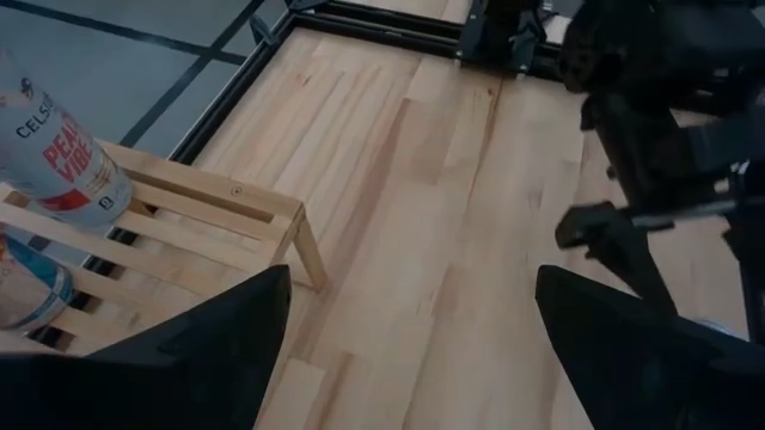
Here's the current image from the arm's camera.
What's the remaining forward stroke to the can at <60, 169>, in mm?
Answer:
Looks like 149 millimeters.
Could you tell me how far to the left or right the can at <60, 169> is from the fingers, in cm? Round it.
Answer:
Roughly 22 centimeters left for the can at <60, 169>.
